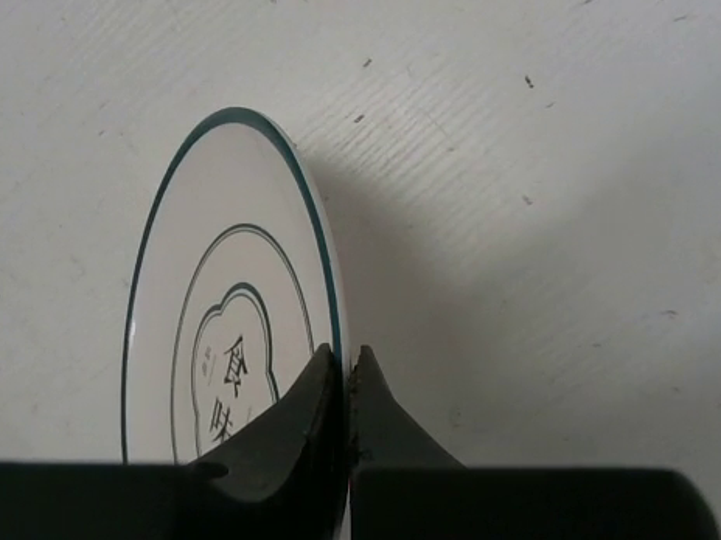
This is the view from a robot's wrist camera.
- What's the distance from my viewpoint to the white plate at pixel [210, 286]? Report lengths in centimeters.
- 22.5 centimeters, roughly.
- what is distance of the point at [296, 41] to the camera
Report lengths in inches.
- I'd say 9.8 inches.
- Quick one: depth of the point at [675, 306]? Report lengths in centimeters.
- Maybe 21.5 centimeters.
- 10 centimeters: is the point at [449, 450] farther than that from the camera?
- Yep.
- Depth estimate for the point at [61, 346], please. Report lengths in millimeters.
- It's about 280 millimeters away.
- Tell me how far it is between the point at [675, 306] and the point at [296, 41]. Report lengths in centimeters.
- They're about 17.8 centimeters apart.
